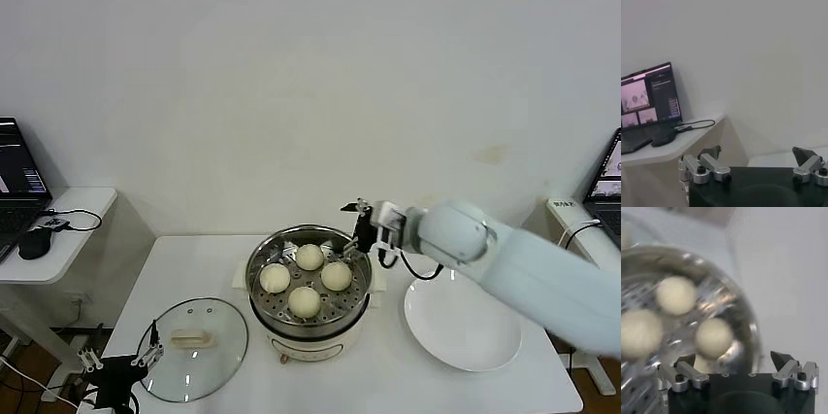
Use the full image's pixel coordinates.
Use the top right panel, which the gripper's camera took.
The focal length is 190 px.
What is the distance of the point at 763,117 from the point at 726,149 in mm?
223

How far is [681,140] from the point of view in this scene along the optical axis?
1.806 feet

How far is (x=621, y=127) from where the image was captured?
930 mm

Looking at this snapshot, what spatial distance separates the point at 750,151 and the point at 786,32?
47.6 centimetres

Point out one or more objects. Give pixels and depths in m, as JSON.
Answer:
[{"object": "laptop", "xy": [645, 98], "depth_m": 0.856}]

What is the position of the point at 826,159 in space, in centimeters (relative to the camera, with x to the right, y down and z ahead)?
(33.1, 18.3, 56.2)

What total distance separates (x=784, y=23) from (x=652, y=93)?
60.2cm

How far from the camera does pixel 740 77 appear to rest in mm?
709

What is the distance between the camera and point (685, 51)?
2.540ft

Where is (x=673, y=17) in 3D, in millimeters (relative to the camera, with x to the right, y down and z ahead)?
(-197, -338, 762)

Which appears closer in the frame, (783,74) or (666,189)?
(783,74)

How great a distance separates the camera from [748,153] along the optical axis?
763mm

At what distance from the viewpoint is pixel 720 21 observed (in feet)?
2.27

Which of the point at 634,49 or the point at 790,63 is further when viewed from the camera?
the point at 634,49

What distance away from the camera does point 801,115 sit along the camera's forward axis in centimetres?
64.9

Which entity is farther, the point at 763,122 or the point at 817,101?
the point at 763,122

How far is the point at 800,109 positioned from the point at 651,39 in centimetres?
67.3

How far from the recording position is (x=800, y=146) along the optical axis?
2.209 ft
